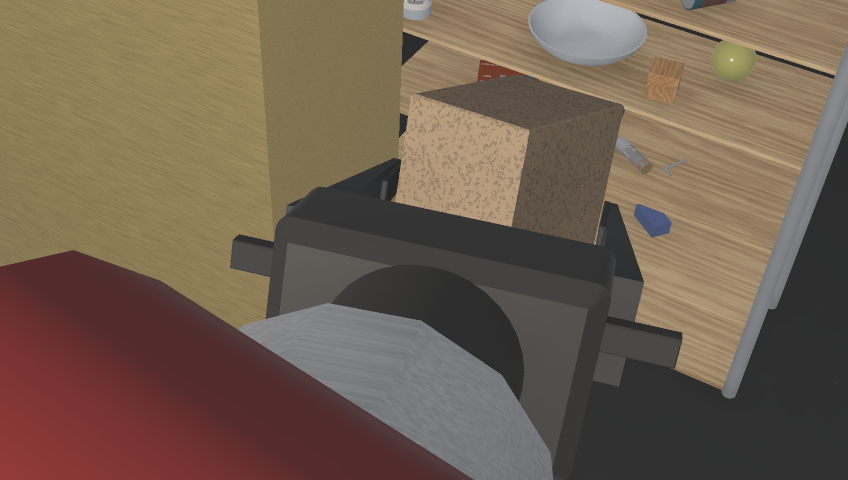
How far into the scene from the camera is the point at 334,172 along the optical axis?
137.2cm

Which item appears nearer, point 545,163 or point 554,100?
point 545,163

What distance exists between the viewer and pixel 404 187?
1.288ft

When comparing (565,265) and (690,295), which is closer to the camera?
(565,265)

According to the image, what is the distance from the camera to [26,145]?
1.430m

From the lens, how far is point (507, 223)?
37.1 cm

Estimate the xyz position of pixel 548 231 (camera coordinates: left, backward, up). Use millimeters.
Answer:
(-45, -397, 3)

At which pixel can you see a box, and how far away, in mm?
(511, 155), 364 mm

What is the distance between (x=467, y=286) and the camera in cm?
25.1

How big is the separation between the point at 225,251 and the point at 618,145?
56.2 cm

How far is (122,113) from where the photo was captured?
1.287 meters

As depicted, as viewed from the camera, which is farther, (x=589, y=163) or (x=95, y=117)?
(x=95, y=117)

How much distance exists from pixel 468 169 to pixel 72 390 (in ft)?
0.841

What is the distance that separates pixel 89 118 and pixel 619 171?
0.697m

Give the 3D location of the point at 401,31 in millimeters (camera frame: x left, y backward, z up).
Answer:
(29, -1398, 266)

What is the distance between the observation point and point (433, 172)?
38.4 centimetres

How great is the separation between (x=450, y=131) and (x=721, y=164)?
1218 millimetres

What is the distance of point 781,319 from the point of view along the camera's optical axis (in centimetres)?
169.8
